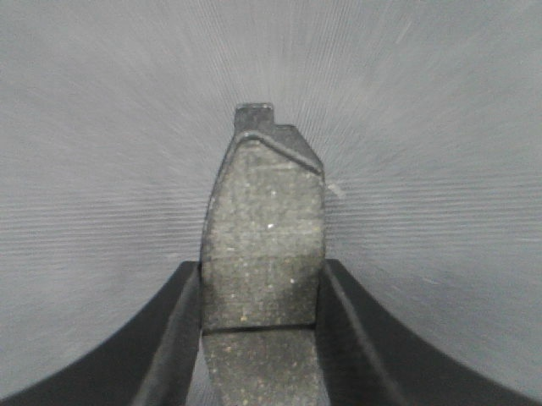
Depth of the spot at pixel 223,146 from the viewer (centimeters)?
18.9
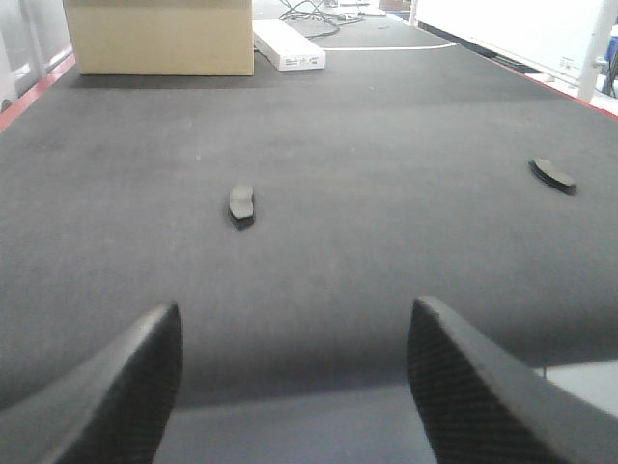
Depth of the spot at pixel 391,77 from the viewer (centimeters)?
131.9
